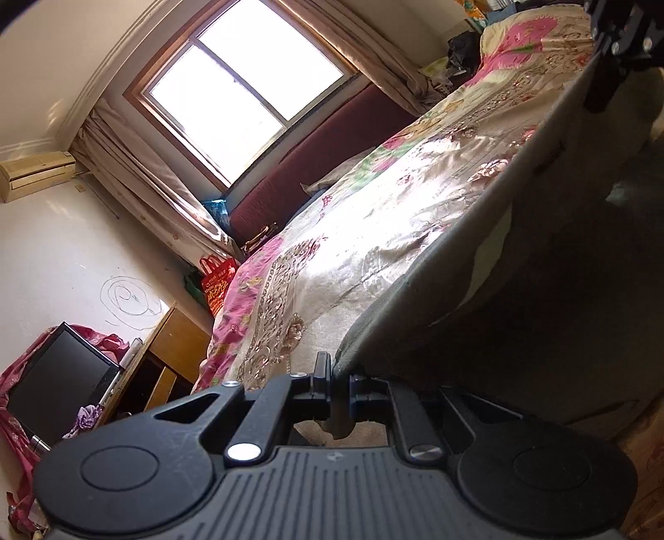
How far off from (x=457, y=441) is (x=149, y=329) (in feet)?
7.144

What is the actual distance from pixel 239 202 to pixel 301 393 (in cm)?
247.2

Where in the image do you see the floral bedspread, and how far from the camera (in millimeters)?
[373,233], 582 millimeters

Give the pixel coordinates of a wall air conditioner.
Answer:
(32,174)

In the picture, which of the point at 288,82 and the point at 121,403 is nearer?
the point at 121,403

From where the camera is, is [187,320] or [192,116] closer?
[187,320]

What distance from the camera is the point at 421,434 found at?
0.214 ft

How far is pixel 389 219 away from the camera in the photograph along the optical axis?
23.40 inches

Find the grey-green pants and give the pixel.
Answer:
(539, 298)

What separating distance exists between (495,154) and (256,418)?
591 mm

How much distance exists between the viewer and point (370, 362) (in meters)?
0.126

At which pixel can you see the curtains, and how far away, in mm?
[158, 182], 2090 mm

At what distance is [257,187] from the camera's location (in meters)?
2.238

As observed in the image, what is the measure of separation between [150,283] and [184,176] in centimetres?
93.0

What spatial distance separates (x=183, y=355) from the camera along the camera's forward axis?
1.271 meters

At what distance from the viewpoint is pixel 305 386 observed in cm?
11.4

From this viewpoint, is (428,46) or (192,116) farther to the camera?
(192,116)

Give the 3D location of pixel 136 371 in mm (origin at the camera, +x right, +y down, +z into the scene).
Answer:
(-773, 320, 1001)

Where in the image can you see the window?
(244, 91)

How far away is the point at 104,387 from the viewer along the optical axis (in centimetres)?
111.9

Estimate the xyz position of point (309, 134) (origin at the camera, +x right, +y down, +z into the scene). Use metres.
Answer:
(-0.195, -1.192, 2.199)

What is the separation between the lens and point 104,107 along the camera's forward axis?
1811 millimetres
